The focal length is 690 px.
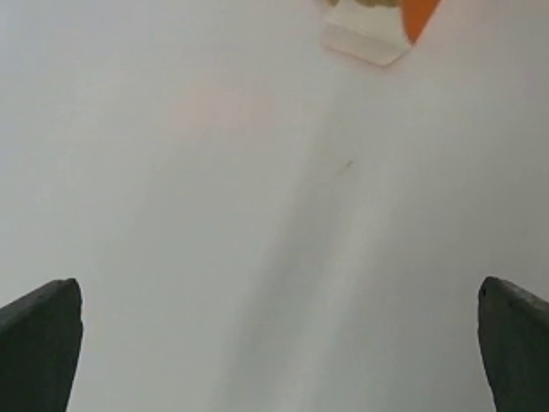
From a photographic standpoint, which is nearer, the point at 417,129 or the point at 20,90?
the point at 417,129

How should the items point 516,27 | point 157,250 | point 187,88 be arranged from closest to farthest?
point 516,27
point 157,250
point 187,88

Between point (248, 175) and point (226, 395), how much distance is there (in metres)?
0.11

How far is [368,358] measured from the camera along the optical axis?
0.30 meters

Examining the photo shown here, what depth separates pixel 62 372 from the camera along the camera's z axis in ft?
0.45

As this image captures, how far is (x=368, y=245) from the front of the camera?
32.2 cm

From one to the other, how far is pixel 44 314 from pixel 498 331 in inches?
3.41

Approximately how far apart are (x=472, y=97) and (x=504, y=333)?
0.704 feet

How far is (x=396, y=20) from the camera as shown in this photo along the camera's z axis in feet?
1.16

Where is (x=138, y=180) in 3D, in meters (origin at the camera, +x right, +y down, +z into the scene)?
(-0.076, -0.014, 0.385)

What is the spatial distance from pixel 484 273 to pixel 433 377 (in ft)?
0.16

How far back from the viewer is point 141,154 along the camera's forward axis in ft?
1.28

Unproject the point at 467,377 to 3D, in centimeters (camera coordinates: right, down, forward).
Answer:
(8.1, 7.2, 28.6)

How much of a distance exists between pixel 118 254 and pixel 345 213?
0.13 m

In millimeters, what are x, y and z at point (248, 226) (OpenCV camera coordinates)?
(-13, 10, 349)

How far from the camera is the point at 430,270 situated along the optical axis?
1.006 feet

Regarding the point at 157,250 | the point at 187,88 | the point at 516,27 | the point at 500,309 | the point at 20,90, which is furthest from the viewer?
the point at 20,90

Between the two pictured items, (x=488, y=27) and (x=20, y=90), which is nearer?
(x=488, y=27)

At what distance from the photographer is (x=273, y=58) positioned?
0.38 m

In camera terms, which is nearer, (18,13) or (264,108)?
(264,108)

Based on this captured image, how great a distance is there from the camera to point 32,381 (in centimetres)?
12.0

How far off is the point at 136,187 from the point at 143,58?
3.26 inches

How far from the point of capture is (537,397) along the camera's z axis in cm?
11.4
